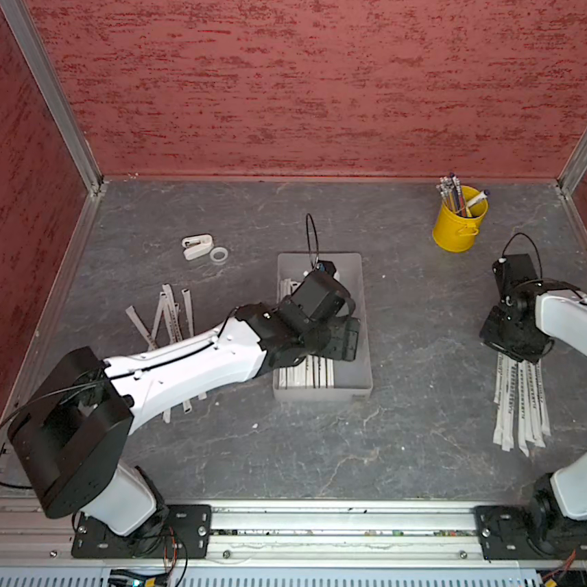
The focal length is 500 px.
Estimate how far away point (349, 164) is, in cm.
123.6
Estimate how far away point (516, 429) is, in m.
0.86
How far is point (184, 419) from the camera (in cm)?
86.6
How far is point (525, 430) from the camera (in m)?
0.85
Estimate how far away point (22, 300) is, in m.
0.98
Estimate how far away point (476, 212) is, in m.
1.05
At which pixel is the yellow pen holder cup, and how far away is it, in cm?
(455, 232), 104.5 cm
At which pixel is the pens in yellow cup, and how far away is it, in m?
(449, 185), 0.976 m
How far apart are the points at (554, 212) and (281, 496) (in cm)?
87.9
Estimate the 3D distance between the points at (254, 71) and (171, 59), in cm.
16.9
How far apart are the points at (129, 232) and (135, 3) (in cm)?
48.3
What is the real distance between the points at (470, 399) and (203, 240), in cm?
62.3
